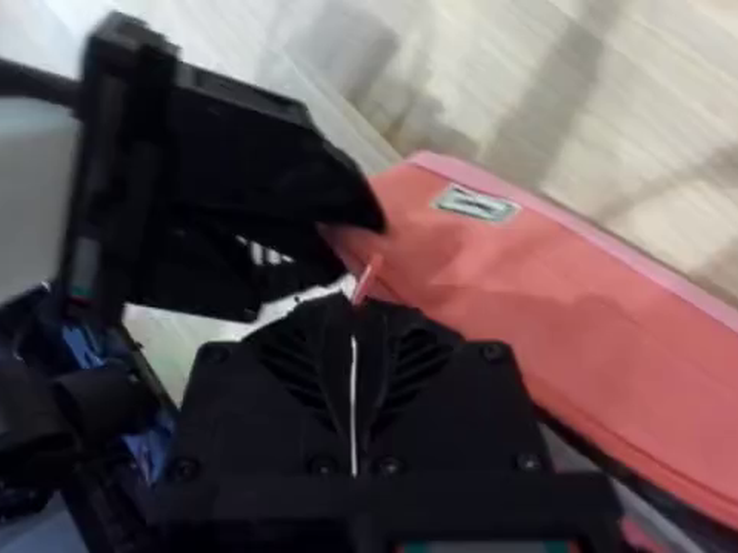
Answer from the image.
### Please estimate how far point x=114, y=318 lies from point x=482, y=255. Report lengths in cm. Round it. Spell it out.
fifteen centimetres

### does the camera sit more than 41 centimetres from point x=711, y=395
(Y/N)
N

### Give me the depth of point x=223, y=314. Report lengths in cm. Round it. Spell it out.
twenty-two centimetres

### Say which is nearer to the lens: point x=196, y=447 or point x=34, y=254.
point x=196, y=447

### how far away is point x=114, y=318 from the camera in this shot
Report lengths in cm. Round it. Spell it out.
nineteen centimetres

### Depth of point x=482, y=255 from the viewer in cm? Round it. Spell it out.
twenty-four centimetres

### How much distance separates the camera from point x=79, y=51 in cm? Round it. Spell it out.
forty-seven centimetres

